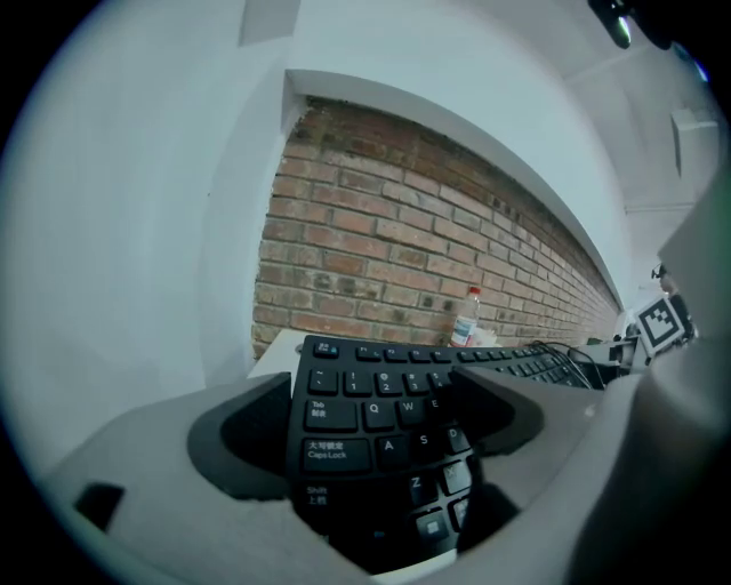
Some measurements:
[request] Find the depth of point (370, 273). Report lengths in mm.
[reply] 465 mm from the camera.
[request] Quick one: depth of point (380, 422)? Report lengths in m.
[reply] Roughly 0.080 m.
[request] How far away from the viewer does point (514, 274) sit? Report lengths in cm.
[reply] Depth: 57.1 cm.
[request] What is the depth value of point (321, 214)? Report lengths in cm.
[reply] That's 41.7 cm.
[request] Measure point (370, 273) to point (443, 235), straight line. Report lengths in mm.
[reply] I'd say 254 mm.
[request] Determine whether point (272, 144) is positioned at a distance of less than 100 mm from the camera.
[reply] No
